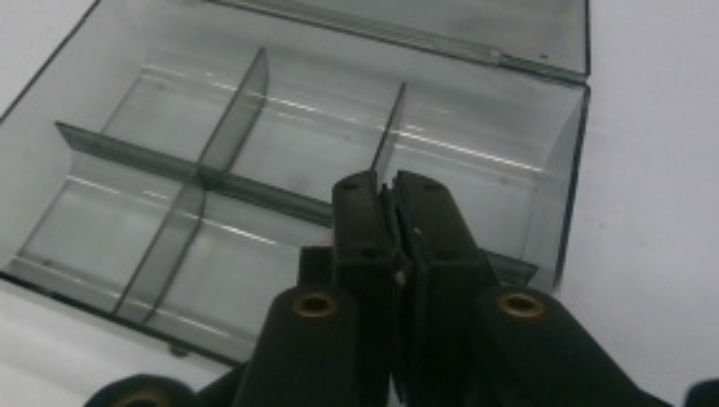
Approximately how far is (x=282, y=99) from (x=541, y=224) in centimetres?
11.5

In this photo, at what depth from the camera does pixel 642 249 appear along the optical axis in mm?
206

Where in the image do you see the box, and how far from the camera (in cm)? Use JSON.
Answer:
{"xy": [177, 202], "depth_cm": 18.2}

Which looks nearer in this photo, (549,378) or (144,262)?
(549,378)

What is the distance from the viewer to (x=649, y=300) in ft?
0.646

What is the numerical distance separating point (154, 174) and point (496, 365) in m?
0.175

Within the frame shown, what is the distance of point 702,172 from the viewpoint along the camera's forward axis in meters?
0.222

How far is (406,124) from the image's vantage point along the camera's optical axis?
22.2cm

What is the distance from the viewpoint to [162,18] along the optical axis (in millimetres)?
221

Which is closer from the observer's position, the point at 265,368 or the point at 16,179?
the point at 265,368

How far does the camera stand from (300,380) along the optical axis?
60mm

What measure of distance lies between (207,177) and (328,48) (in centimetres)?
6.8

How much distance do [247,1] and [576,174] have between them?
0.441 feet

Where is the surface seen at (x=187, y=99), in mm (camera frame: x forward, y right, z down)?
(232, -75, -45)

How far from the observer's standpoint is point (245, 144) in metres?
0.222

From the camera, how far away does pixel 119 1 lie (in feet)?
0.697

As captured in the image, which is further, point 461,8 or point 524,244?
point 461,8

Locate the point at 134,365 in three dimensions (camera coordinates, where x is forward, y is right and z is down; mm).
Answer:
(181, -76, 54)
